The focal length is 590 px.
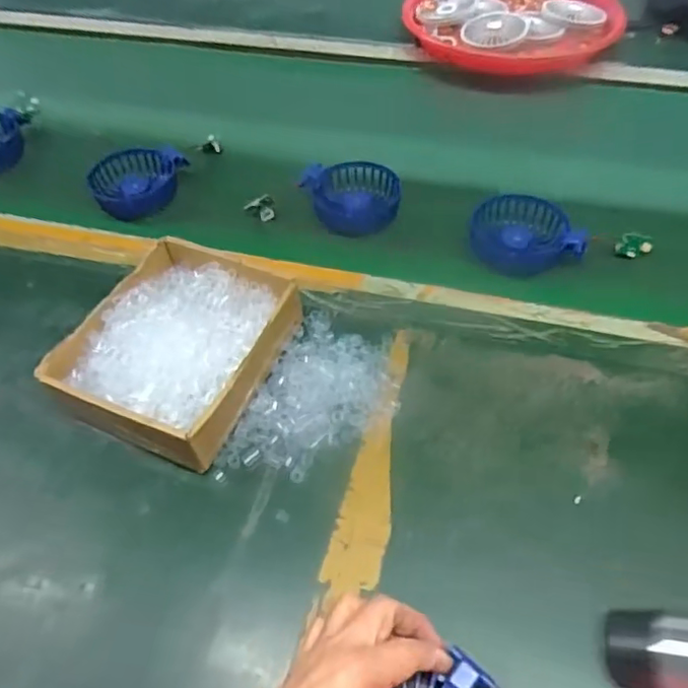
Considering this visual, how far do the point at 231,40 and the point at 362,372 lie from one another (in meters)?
0.588

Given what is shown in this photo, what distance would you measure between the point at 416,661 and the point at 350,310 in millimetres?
289

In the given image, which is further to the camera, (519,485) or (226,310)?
(226,310)

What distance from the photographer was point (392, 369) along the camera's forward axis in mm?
477

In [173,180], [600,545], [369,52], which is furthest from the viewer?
[369,52]

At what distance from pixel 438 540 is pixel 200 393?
195 mm

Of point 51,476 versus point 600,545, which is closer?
point 600,545

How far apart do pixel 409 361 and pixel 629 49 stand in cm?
62.8

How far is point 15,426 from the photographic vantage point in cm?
48.5

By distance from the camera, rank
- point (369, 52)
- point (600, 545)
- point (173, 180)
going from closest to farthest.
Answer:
point (600, 545) < point (173, 180) < point (369, 52)

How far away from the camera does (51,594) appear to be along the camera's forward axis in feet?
1.293

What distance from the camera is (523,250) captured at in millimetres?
546

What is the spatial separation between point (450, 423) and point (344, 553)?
124mm

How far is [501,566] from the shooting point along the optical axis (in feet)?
1.295

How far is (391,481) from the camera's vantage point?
1.399 ft

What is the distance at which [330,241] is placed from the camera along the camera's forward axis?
0.641 m

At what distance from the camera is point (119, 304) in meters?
0.475

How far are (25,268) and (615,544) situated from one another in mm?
554

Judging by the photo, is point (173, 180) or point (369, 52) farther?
point (369, 52)

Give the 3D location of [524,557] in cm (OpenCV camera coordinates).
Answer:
(12.0, 14.3, 39.7)

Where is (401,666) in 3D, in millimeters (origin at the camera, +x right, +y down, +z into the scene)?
(30, 168, 310)

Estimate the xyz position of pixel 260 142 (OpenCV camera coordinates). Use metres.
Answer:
(-0.099, -0.239, 0.706)

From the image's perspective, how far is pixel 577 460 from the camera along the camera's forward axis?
0.427 metres
